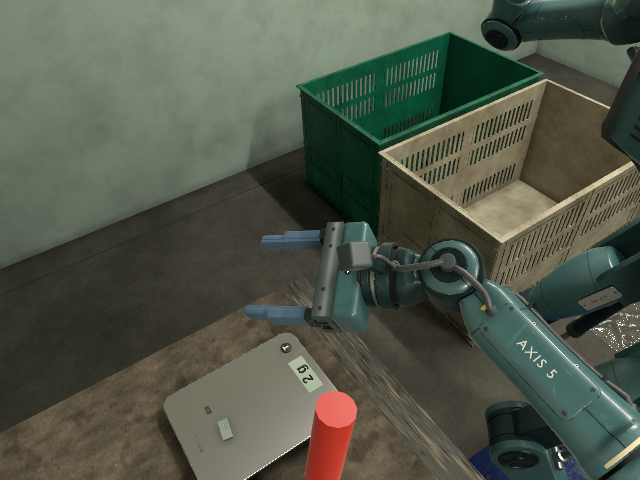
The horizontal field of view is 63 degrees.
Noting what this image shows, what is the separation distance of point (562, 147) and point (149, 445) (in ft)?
6.194

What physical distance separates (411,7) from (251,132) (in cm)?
97.1

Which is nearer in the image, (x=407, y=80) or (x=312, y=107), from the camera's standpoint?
(x=312, y=107)

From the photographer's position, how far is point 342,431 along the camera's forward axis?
310 millimetres

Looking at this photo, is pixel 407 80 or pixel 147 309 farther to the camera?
pixel 407 80

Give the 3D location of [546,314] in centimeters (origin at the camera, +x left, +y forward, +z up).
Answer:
(-48.6, 110.9, -16.0)

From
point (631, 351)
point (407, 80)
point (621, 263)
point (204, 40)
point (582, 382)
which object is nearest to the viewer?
point (582, 382)

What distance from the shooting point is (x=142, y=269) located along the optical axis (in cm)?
199.8

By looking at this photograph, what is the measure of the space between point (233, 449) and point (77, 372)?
120.4 centimetres

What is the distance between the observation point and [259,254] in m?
2.032

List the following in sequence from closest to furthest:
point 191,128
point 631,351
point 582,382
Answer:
point 582,382
point 631,351
point 191,128

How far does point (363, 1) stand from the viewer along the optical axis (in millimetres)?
2276

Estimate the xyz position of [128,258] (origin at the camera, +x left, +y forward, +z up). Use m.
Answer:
(0.757, 2.044, -0.073)

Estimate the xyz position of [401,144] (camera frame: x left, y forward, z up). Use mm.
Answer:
(-267, 1697, 313)

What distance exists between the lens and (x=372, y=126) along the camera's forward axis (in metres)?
2.376

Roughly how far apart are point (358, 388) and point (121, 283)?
1.433m

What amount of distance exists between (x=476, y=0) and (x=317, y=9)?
993mm

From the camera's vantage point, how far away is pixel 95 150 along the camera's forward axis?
1973 mm

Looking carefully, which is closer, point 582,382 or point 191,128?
point 582,382

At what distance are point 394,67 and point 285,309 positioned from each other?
6.295ft

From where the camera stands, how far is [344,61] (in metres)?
2.406

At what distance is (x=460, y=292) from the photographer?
1.562 feet

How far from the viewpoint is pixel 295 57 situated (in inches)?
88.28
